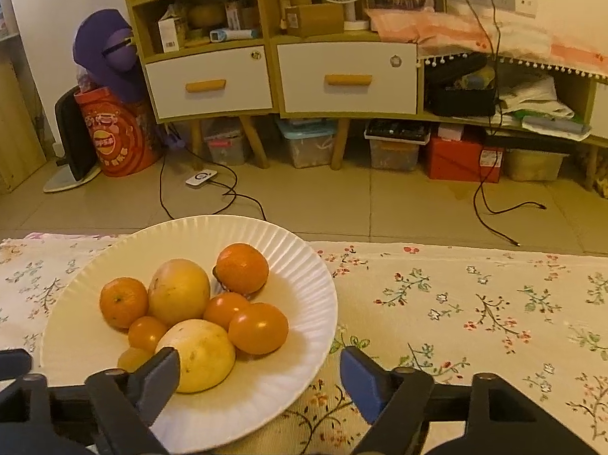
Which way does the orange tomato @ (258,330) slide in the picture if it's pulled toward the brownish fruit @ (124,298), right or left?
A: right B: left
Answer:
B
From the camera's viewpoint, on which side of the orange tomato @ (258,330) is the brownish fruit @ (124,298) not located: right or left?
A: right B: left
Answer:
A
